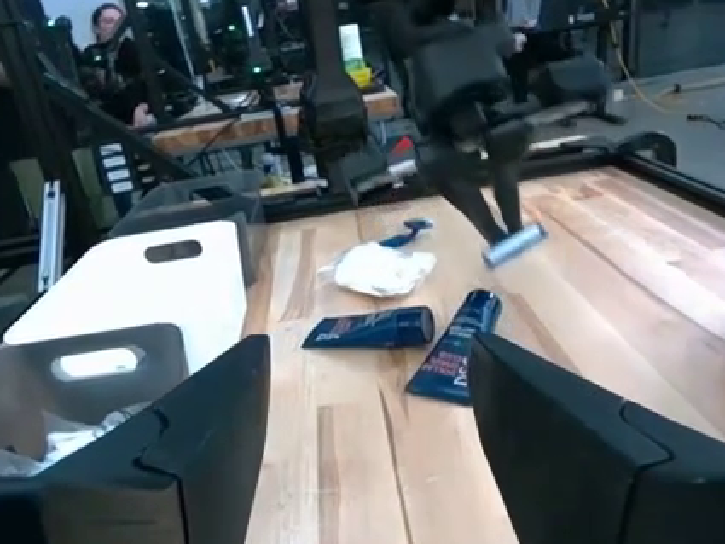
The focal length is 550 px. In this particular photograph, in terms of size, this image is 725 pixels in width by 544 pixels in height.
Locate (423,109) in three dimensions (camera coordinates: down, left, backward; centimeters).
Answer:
(-10.7, -4.0, -37.1)

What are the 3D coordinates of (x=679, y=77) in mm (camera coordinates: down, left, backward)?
(-1538, -2503, -4531)

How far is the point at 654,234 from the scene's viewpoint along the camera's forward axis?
549 mm

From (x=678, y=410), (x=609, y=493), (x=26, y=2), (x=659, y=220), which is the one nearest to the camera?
(x=609, y=493)

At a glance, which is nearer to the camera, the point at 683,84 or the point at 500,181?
the point at 500,181

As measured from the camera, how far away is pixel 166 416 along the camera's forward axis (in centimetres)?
7.0

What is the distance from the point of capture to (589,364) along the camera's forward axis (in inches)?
14.96

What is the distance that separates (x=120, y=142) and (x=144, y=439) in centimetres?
73.7

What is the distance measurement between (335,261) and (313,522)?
0.344 m

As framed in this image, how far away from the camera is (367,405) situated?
37.3 cm

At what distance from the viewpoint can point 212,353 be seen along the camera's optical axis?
0.388 metres

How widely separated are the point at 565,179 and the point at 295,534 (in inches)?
23.55

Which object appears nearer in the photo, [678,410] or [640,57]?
[678,410]

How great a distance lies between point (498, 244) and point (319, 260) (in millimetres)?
266

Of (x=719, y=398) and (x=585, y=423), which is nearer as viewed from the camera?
(x=585, y=423)

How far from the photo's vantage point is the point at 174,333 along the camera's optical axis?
335 mm

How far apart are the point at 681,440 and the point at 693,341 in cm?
36.9

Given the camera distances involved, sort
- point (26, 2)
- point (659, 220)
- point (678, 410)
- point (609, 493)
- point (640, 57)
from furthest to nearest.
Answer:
point (640, 57) → point (26, 2) → point (659, 220) → point (678, 410) → point (609, 493)

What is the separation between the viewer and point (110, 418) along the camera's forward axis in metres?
0.325

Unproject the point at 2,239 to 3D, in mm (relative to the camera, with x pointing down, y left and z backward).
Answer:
(-51, 561, -832)

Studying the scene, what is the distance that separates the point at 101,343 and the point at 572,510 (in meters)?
0.326

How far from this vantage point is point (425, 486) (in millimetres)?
302

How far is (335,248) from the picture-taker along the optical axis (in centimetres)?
64.0
